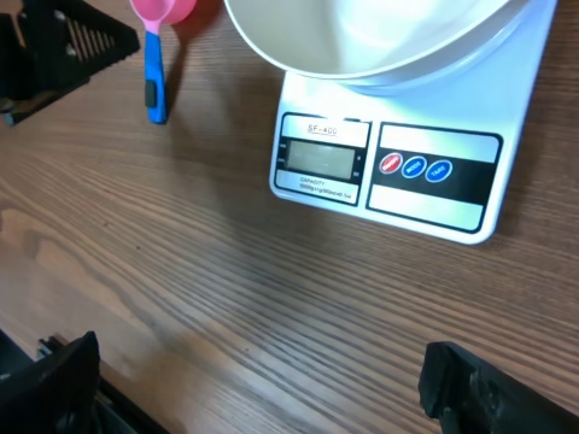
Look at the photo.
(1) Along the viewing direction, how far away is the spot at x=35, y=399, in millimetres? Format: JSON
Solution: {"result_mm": 67}
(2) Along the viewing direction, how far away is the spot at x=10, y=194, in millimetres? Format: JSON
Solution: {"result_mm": 563}
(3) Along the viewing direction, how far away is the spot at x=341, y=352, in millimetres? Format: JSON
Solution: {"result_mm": 284}
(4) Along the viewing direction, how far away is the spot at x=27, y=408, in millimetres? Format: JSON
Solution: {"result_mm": 64}
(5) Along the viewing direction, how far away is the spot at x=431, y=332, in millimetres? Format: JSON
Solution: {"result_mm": 252}
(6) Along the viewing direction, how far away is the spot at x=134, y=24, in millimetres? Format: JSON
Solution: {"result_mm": 403}
